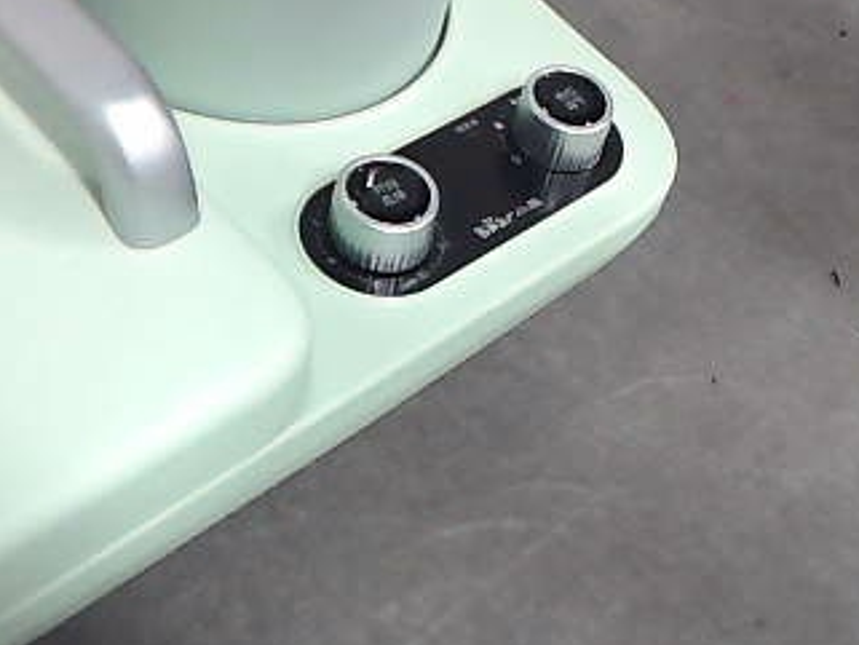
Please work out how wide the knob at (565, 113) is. 3.3cm
